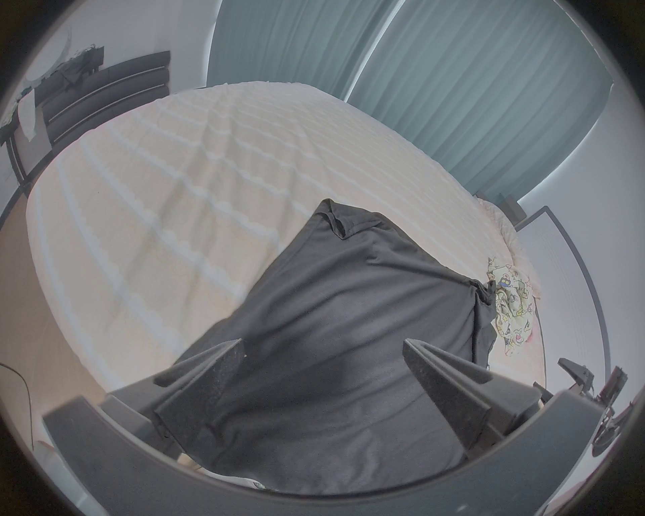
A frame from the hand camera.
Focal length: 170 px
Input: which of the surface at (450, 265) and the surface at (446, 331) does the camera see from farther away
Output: the surface at (450, 265)
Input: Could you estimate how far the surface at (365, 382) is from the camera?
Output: approx. 0.160 meters
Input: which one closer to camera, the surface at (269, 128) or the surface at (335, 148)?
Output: the surface at (269, 128)
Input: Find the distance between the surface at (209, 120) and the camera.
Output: approx. 0.293 meters
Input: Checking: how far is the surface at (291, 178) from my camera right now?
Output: approx. 0.282 meters
